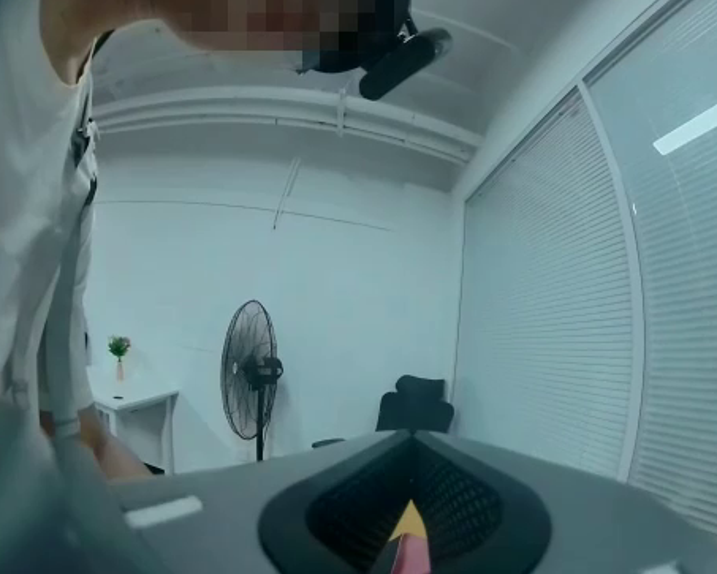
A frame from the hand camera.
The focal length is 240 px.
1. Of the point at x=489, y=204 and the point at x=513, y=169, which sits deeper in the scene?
the point at x=489, y=204
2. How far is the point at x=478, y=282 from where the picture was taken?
~1.263m
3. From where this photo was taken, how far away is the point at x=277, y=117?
~1.589m
